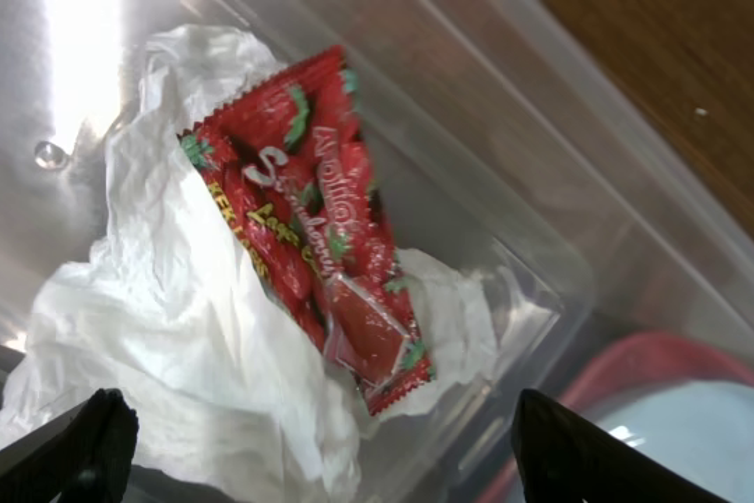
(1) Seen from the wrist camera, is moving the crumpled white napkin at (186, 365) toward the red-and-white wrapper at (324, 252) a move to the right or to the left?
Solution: right
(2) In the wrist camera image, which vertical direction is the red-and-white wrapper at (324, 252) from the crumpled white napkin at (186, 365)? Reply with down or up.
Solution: up
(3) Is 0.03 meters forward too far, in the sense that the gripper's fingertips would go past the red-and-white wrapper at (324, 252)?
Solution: no
